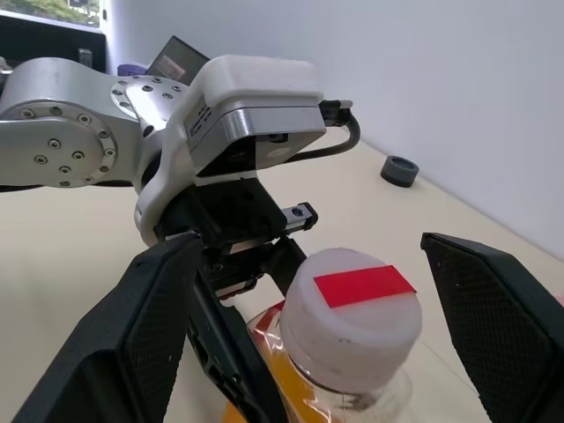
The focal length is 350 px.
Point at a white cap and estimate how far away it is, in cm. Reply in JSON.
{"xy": [351, 347], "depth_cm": 9.1}
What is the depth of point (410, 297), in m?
0.103
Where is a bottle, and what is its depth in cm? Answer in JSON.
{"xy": [333, 344], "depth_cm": 9.2}
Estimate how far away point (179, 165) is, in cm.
14.7
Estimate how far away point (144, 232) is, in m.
0.170
